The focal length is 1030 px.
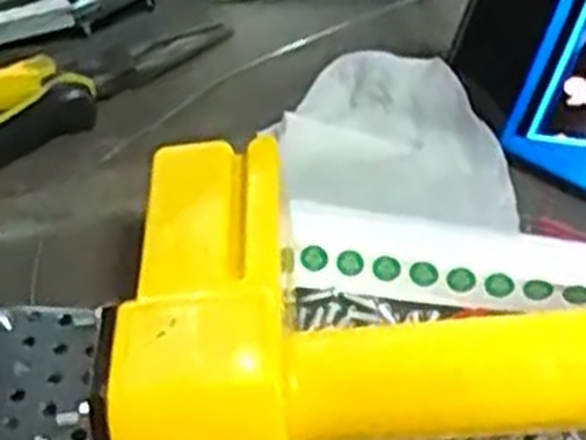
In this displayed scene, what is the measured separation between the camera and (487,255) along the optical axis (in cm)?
35.9

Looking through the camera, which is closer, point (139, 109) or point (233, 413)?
point (233, 413)

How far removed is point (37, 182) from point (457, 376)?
0.204 metres

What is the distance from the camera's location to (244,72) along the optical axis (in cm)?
48.7

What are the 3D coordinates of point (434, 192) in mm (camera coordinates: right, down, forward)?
(56, -11, 418)

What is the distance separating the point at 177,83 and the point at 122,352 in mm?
219

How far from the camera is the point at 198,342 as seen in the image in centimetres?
28.0

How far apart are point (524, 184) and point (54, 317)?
0.660 ft

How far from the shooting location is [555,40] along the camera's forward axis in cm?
42.1

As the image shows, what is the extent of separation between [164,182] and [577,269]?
5.75 inches

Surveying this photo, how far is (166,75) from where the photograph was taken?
1.558 feet

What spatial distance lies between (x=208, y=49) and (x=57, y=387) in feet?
0.783

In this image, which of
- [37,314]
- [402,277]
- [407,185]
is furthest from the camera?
[407,185]

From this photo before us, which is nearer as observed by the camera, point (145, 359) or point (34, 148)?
point (145, 359)

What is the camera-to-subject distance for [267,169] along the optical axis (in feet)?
1.072

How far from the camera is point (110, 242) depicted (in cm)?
40.1

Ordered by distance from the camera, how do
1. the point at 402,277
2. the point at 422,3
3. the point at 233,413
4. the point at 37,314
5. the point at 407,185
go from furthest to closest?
the point at 422,3, the point at 407,185, the point at 402,277, the point at 37,314, the point at 233,413

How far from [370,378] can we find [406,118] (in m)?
0.193

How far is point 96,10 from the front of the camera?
48.2 cm

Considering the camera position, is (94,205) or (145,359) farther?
(94,205)

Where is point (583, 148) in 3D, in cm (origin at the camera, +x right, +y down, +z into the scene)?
(11.5, -2.8, 42.1)

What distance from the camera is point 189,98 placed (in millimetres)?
467

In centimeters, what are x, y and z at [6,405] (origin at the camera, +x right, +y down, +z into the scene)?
(-8.4, 5.4, 29.3)
